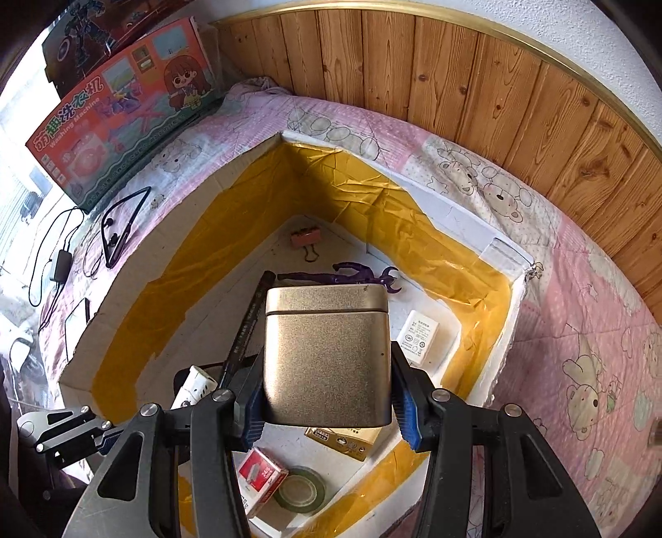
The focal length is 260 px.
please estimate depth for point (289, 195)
25.1 centimetres
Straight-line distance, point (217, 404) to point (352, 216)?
19.3 centimetres
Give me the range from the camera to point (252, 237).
24.8 centimetres
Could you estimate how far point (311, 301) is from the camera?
9.1 centimetres
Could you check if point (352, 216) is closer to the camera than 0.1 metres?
no
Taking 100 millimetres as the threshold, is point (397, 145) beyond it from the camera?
yes
